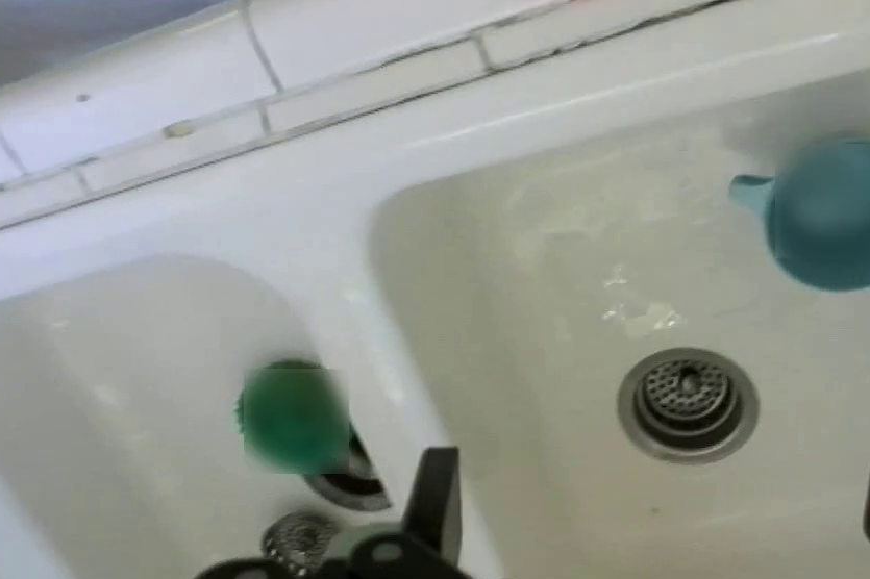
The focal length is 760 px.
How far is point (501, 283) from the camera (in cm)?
58.4
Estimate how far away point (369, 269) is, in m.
0.420
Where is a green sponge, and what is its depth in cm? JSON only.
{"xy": [292, 414], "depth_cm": 65.5}
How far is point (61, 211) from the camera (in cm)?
39.6
